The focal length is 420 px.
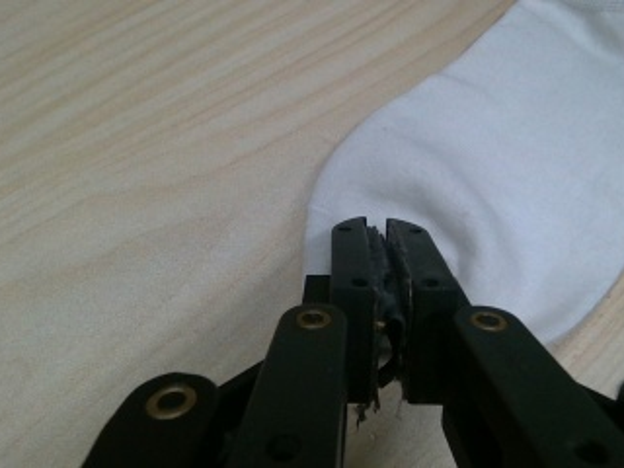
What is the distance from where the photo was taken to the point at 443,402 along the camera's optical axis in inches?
2.91

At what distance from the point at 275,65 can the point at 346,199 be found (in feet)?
0.207

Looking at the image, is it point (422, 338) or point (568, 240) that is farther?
point (568, 240)

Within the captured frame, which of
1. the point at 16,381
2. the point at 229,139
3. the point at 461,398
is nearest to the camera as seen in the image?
the point at 461,398

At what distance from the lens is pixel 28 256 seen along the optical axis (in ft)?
0.377

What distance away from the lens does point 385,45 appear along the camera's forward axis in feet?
0.483

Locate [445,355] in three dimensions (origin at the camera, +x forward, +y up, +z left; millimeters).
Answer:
(72, -21, -23)

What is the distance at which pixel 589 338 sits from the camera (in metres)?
0.110

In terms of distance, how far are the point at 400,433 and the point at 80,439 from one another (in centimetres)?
7.4

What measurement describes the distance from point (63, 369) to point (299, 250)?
0.064 meters

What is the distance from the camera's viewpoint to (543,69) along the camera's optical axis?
146mm

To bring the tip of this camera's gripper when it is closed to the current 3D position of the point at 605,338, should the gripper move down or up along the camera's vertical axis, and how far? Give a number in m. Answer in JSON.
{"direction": "down", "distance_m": 0.021}

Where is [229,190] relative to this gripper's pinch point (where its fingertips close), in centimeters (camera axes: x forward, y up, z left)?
(1.1, 2.0, 4.1)

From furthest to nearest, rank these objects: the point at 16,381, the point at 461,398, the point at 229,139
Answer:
the point at 229,139 > the point at 16,381 > the point at 461,398

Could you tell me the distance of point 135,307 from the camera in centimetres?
11.0

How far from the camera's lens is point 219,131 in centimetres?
13.1

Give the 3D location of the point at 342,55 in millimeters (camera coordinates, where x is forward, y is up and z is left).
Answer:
(145, 61, -11)

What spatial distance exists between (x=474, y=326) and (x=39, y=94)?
0.462 ft

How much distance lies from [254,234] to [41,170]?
0.063 m

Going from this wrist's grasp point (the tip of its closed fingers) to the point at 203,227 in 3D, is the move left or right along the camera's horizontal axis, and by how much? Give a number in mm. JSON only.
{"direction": "left", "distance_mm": 47}

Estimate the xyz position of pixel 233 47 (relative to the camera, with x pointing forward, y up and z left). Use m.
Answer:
(0.144, 0.063, 0.026)

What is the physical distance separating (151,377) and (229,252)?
0.118ft

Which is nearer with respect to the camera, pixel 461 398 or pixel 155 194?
pixel 461 398

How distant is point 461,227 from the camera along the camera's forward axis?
100mm

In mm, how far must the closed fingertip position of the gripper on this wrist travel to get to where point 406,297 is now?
36

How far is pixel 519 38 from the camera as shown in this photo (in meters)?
0.151
